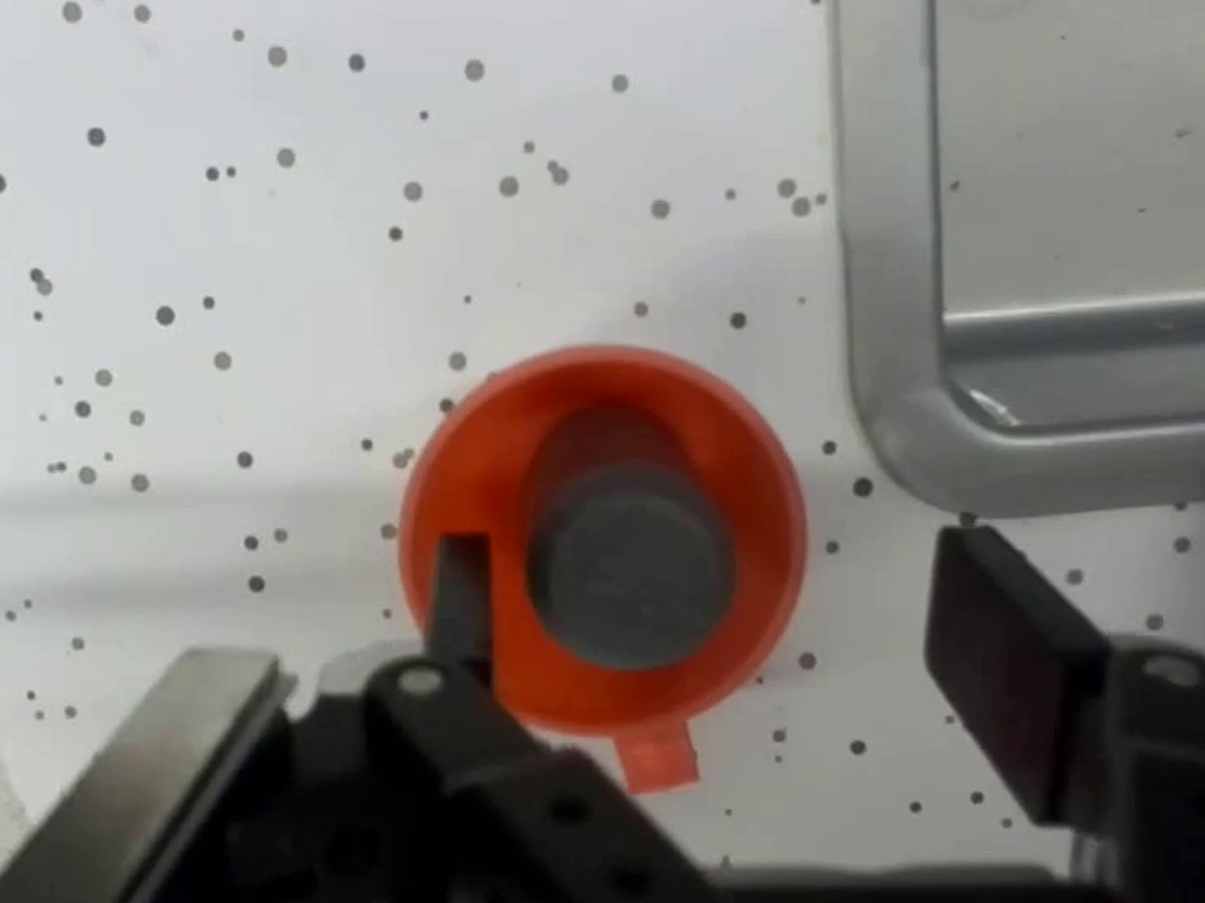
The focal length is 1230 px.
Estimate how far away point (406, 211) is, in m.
0.21
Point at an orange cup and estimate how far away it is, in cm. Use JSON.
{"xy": [771, 527], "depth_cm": 17.5}
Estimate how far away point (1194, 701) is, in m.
0.12
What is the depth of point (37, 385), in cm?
21.7
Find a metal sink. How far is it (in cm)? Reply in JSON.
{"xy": [886, 280], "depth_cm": 20.2}
